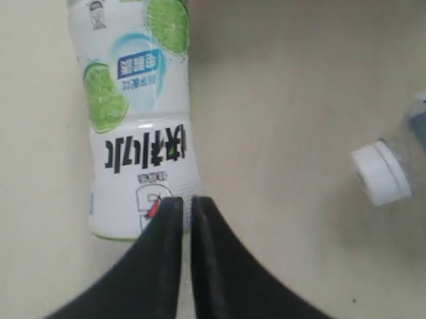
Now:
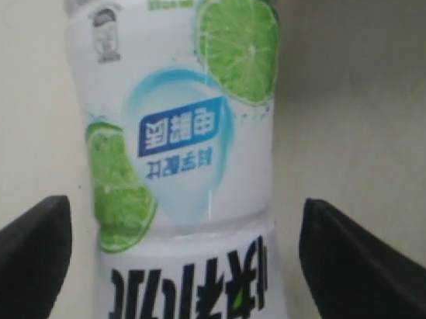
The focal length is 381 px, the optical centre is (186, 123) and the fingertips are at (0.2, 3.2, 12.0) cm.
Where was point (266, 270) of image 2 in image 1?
[185, 141]
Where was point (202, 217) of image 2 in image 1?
[152, 109]
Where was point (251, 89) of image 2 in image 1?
[173, 46]
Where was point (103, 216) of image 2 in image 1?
[98, 115]
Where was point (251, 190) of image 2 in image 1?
[176, 99]
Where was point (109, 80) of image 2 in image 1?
[100, 39]
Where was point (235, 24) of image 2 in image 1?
[164, 11]
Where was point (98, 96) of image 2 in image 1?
[93, 48]
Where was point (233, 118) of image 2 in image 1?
[165, 60]
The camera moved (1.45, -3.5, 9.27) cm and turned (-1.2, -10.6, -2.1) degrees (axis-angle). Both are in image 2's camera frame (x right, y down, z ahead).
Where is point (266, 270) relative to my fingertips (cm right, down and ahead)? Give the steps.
Same point in image 1: (185, 141)
Lens distortion: small
Corrected for the turn = (185, 141) rotated by (1.2, 10.6, 2.1) degrees = (256, 134)
Parallax in y = 134 - 270 = -136 px
Pixels from centre = 134 - 123 = 11 px
Depth = (focal length × move down - pixels from centre × move ahead) / parallax = (381 × (-3.5) - 11 × 9.27) / (-136) = (-1333.5 - 101.97) / (-136) = -1435.47 / (-136) = 10.6 cm
Right of the camera = (x - centre x) × depth / focal length = (266 - 186) × 10.6 / 381 = 2.2 cm
Down from the camera = (y - centre y) × depth / focal length = (270 - 123) × 10.6 / 381 = 4.1 cm
From the fingertips = (right, down, depth) - fingertips = (2.2, 4.1, 10.6) - (0.2, 3.2, 12.0) = (2.0, 0.9, -1.4) cm
If I closed now, would that point be between the fingertips? maybe
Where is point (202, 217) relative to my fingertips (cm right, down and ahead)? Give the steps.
Same point in image 1: (152, 109)
Lens distortion: small
Corrected for the turn = (152, 109) rotated by (1.2, 10.6, 2.1) degrees = (223, 101)
Parallax in y = 101 - 217 = -116 px
Pixels from centre = 101 - 123 = -22 px
Depth = (focal length × move down - pixels from centre × move ahead) / parallax = (381 × (-3.5) - (-22) × 9.27) / (-116) = (-1333.5 - (-203.94)) / (-116) = -1129.56 / (-116) = 9.7 cm
Right of the camera = (x - centre x) × depth / focal length = (202 - 186) × 9.7 / 381 = 0.4 cm
Down from the camera = (y - centre y) × depth / focal length = (217 - 123) × 9.7 / 381 = 2.4 cm
From the fingertips = (right, down, depth) - fingertips = (0.4, 2.4, 9.7) - (0.2, 3.2, 12.0) = (0.2, -0.8, -2.3) cm
If I closed now, would that point be between the fingertips? maybe
